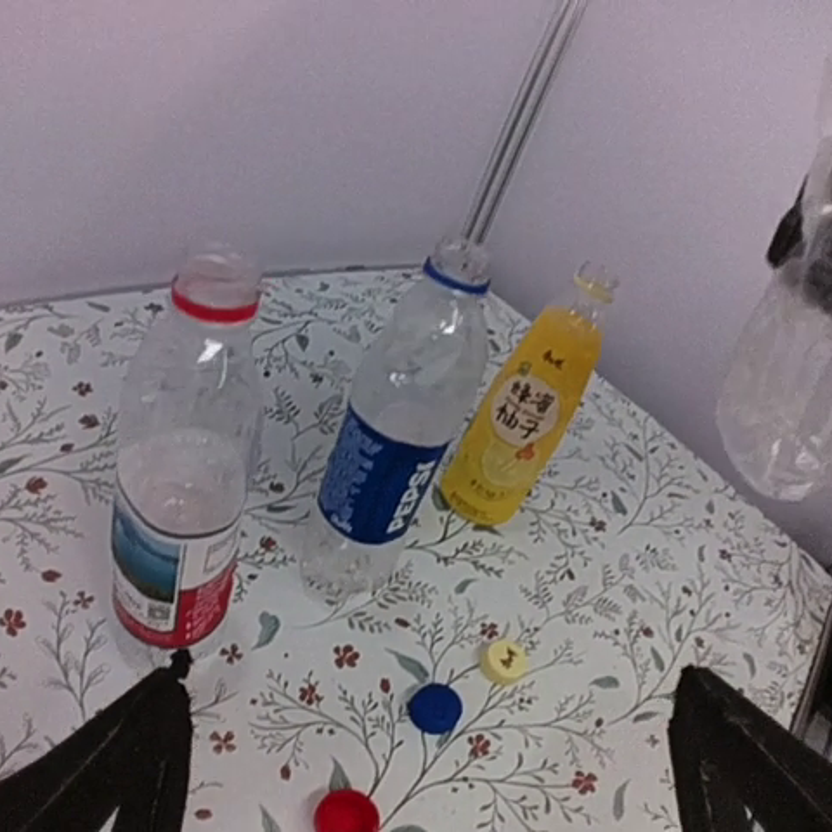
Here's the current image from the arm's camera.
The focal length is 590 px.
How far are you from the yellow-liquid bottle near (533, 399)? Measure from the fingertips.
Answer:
Approximately 0.318 meters.
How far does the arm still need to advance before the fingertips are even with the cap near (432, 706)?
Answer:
0.146 meters more.
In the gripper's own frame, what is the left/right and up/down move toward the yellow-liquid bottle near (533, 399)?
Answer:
The gripper should go 0.069 meters to the right and 0.078 meters down.
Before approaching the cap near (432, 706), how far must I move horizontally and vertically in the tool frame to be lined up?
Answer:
The in-plane displacement from the gripper axis to the cap near (432, 706) amounts to 0.001 meters to the right and 0.202 meters down.
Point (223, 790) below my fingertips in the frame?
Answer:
Yes.
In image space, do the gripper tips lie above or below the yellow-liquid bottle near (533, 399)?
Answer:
The gripper tips appear below the yellow-liquid bottle near (533, 399) in the picture.
